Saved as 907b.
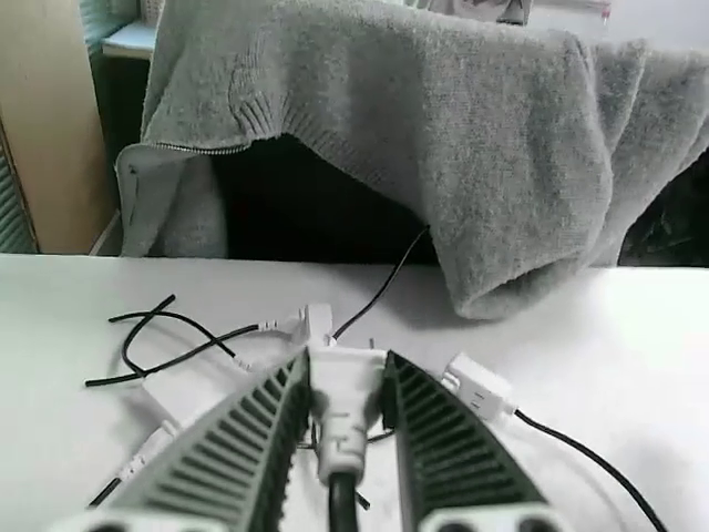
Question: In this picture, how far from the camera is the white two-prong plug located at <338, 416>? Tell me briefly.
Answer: That's 11.2 cm.

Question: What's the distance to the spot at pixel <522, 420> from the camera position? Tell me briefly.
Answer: It's roughly 33.8 cm from the lens.

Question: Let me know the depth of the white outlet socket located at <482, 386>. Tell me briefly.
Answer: Around 33.6 cm.

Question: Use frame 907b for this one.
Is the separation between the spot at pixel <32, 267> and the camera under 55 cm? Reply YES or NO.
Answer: YES.

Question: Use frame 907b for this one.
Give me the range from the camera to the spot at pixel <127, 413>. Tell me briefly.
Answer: Estimated at 30.3 cm.

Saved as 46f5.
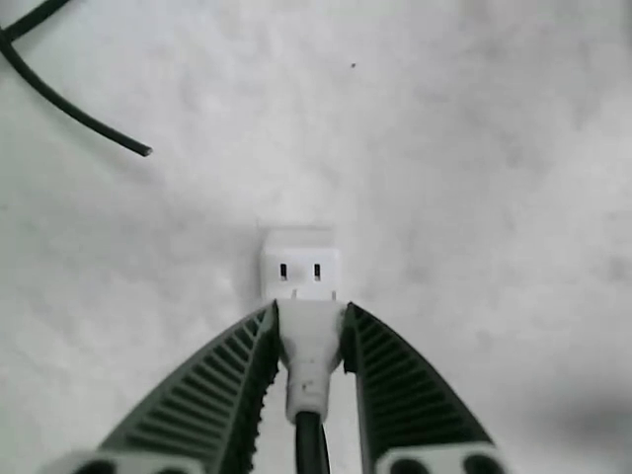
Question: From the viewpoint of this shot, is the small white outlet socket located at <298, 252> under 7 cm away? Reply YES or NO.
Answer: NO.

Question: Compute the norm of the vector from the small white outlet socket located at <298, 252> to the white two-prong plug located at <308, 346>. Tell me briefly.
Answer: My estimate is 5.5 cm.

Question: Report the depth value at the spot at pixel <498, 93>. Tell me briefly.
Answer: Close to 14.7 cm.

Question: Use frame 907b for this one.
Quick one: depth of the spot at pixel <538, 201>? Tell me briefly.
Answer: 36.4 cm or so.

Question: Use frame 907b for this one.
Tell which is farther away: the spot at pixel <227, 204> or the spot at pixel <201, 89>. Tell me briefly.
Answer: That would be the spot at pixel <227, 204>.

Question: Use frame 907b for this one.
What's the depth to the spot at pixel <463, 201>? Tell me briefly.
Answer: Around 37.0 cm.

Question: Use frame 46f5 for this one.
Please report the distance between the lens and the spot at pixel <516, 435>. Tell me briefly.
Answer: Approximately 21.9 cm.

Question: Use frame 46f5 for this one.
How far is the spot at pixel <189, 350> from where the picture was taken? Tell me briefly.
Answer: Approximately 19.7 cm.

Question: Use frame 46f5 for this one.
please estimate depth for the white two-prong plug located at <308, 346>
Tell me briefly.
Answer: I'd estimate 11.8 cm.

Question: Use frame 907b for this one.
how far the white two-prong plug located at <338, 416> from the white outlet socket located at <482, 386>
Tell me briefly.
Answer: Roughly 24.7 cm in a straight line.

